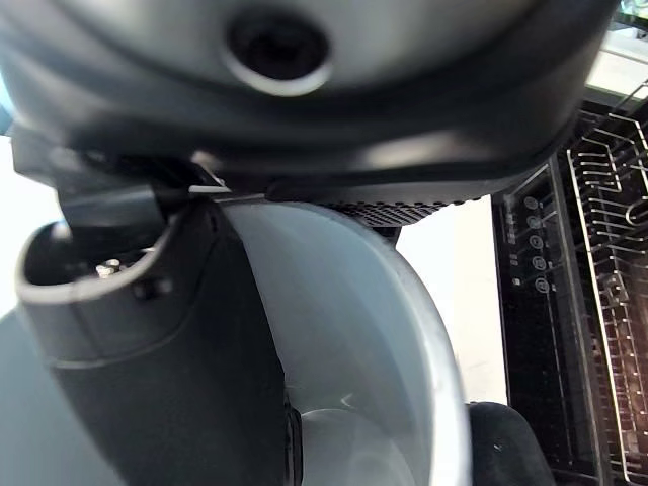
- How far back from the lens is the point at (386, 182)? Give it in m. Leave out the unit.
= 0.063
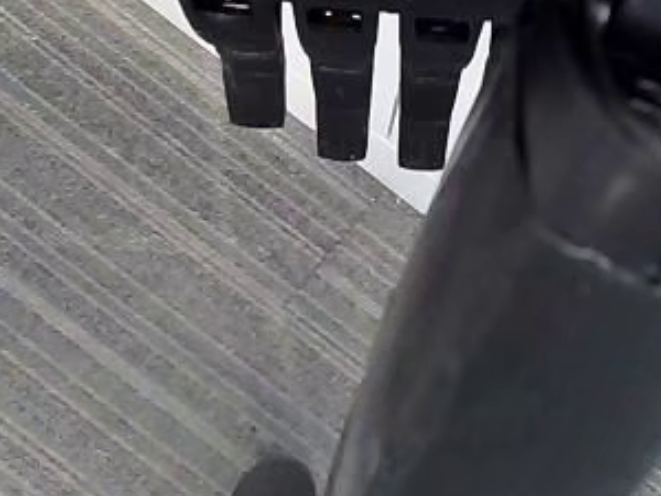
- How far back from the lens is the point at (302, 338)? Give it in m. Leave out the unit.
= 0.647
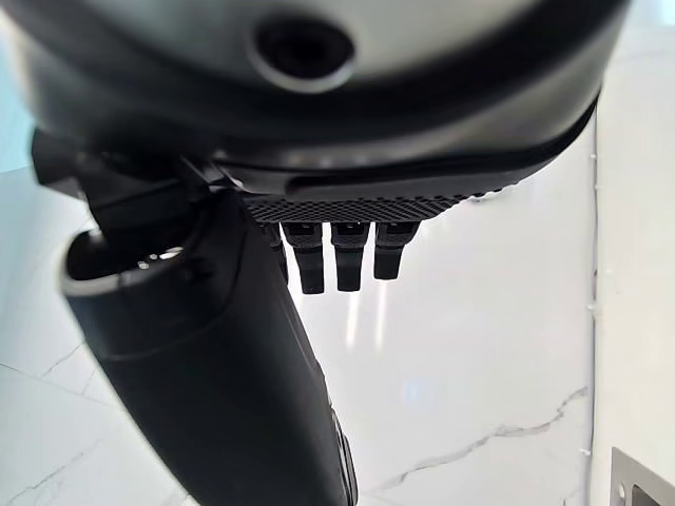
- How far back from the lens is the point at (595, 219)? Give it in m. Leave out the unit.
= 0.422
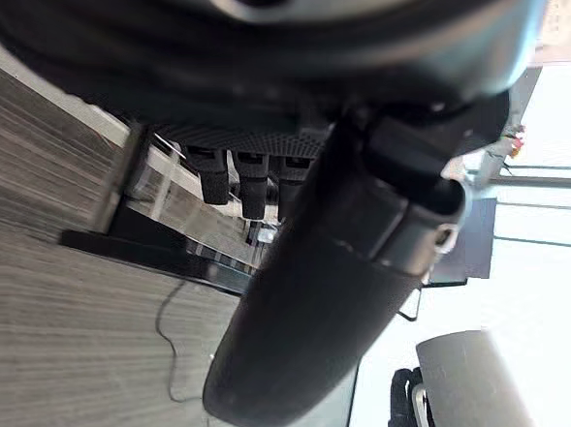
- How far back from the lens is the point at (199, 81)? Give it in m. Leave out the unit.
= 0.049
